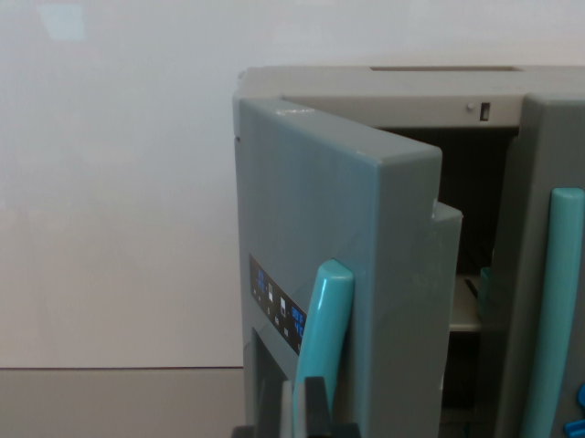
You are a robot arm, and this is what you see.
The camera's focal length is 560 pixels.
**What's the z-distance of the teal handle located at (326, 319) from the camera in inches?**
9.2 inches

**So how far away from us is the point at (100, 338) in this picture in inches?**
24.1 inches

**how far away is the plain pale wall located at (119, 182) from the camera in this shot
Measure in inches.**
22.2 inches

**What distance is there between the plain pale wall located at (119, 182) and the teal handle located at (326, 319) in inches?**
15.4 inches

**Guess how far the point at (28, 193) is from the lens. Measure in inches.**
22.6 inches

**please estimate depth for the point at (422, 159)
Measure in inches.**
8.7 inches

